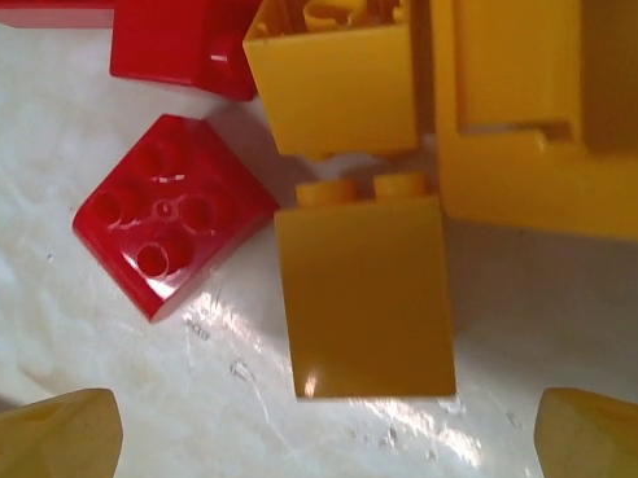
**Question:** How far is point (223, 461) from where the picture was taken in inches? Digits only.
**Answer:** 5.8

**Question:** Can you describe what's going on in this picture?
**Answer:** Several red and yellow-orange plastic toy bricks lie on a pale, shiny surface with a faint mottled pattern. Most of them are gathered towards the top of the view, and some are cut off by the edges. Two tan gripper fingertips poke in at the bottom corners.

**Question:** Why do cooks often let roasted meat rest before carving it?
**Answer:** Resting helps the meat hold on to its juices, so less runs out when it's cut.

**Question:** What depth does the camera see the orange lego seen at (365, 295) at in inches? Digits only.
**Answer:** 3.8

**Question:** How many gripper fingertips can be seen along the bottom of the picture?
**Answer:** Two

